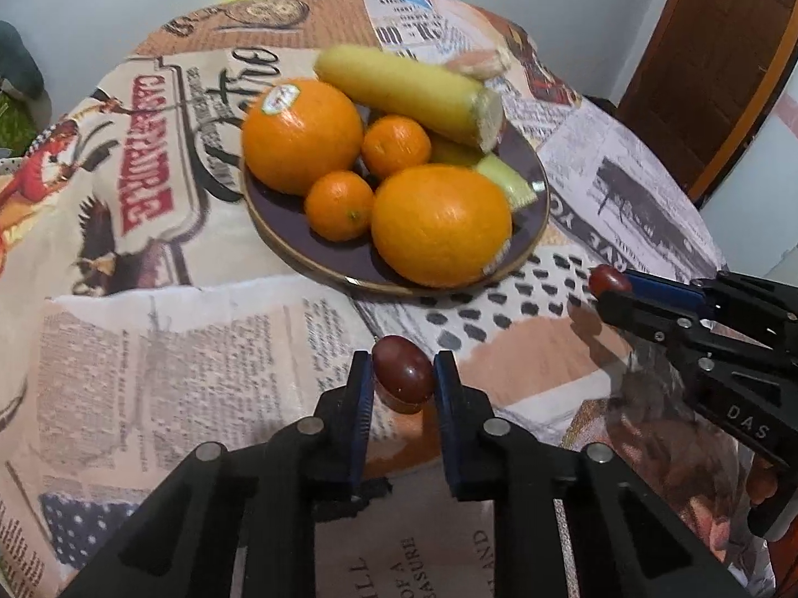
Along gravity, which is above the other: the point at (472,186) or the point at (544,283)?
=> The point at (472,186)
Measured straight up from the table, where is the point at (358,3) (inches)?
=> ~1.1 inches
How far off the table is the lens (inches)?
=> ~5.4 inches
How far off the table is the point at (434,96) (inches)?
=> ~2.5 inches
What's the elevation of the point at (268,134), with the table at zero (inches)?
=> ~1.9 inches
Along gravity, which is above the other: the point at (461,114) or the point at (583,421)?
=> The point at (461,114)
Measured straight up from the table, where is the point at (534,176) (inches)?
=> ~0.7 inches
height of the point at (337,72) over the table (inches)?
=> ~2.4 inches
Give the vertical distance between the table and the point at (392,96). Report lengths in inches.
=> ~2.2 inches
